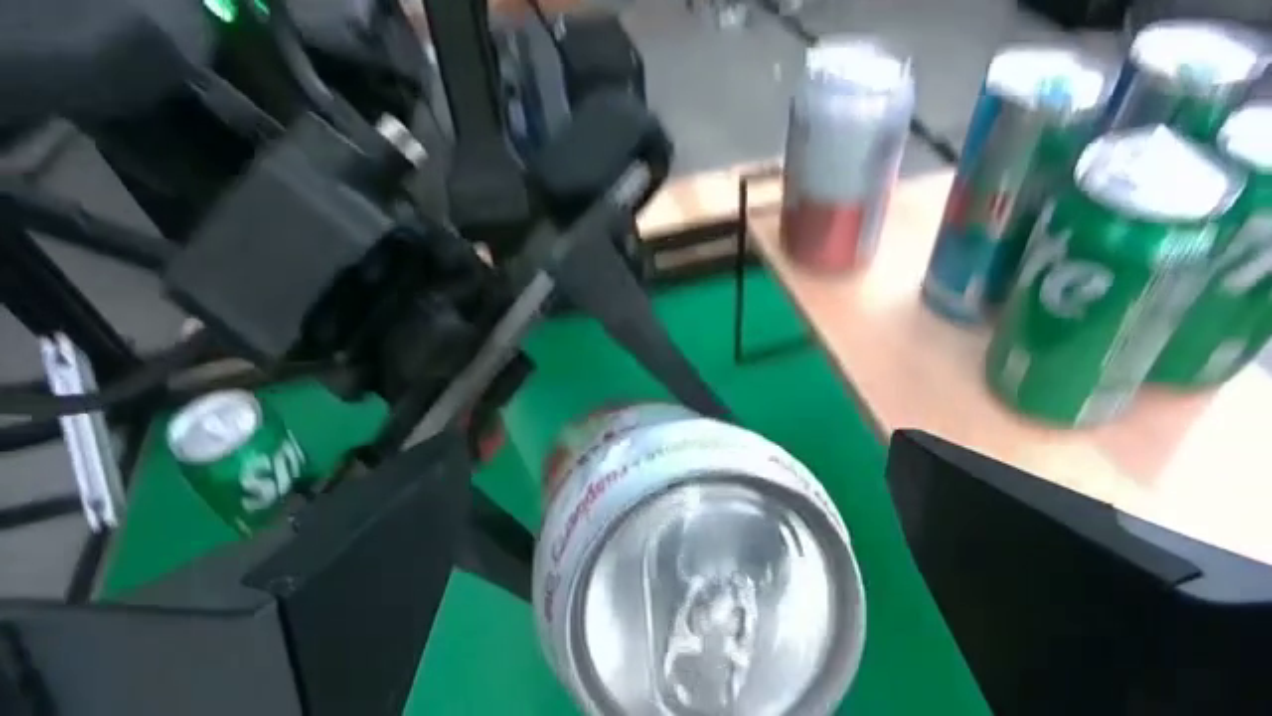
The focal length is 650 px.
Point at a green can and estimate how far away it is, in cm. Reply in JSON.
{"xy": [1119, 251], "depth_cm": 24.1}
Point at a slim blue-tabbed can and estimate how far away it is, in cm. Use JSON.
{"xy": [1044, 90], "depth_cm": 28.0}
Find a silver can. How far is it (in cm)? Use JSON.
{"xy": [855, 96], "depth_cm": 32.7}
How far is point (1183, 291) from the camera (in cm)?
24.5
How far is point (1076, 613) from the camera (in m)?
0.07
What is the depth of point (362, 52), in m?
0.22
